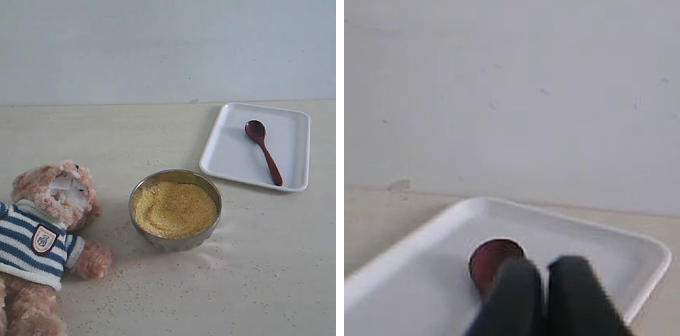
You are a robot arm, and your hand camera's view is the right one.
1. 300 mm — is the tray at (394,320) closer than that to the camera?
no
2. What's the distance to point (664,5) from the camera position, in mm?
626 mm
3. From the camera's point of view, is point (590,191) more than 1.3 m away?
no
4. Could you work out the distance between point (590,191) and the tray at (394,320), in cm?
23.3 cm
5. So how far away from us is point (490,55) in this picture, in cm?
67.4 cm
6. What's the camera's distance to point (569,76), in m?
0.669 m
